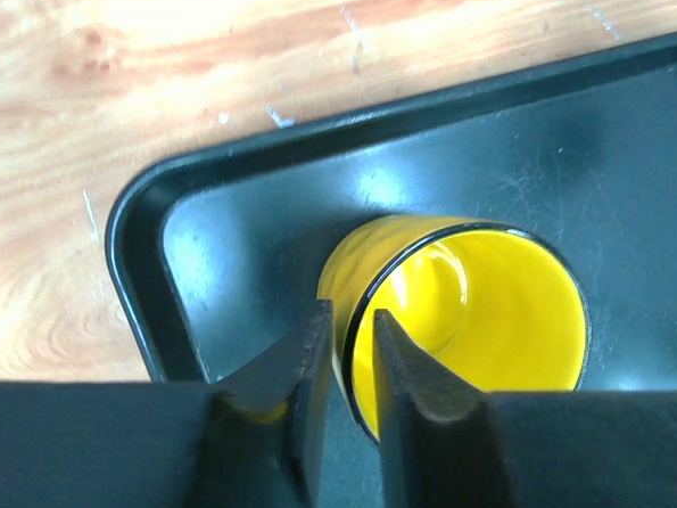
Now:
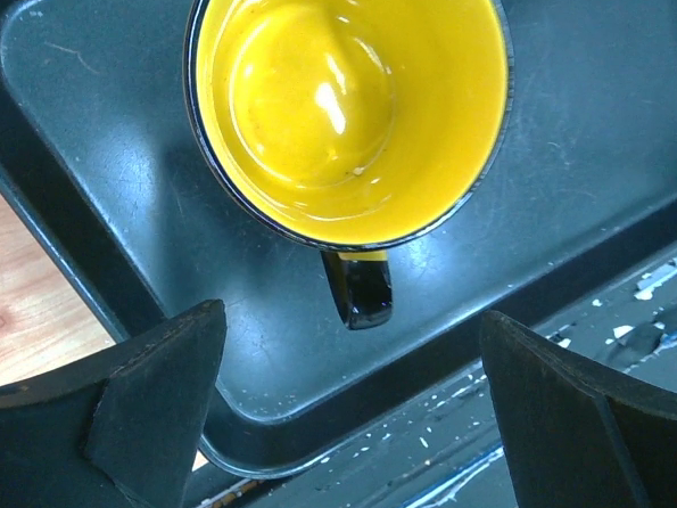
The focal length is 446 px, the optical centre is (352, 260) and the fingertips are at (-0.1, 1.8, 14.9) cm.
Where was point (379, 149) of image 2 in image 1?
[448, 343]
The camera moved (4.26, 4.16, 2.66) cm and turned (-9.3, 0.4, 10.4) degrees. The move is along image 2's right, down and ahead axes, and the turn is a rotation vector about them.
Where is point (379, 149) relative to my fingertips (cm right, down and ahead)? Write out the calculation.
Match in image 1: (448, 343)
Lens distortion: small
Corrected for the turn = (448, 343) rotated by (9.3, -0.4, -10.4) degrees = (450, 252)
Shift in y = 252 - 149 = 103 px
Pixels from centre = 252 - 260 = -8 px
Depth = (focal length * move down - pixels from centre * move ahead) / shift = (446 * 4.16 - (-8) * 2.66) / 103 = (1855.36 - (-21.28)) / 103 = 1876.64 / 103 = 18.2 cm
Right of the camera = (x - centre x) * depth / focal length = (379 - 352) * 18.2 / 446 = 1.1 cm
Down from the camera = (y - centre y) * depth / focal length = (149 - 260) * 18.2 / 446 = -4.5 cm
From the fingertips = (right, down, depth) - fingertips = (1.1, -4.5, 18.2) - (-0.1, 1.8, 14.9) = (1.2, -6.3, 3.3) cm
Would the fingertips close on that exact spot? no
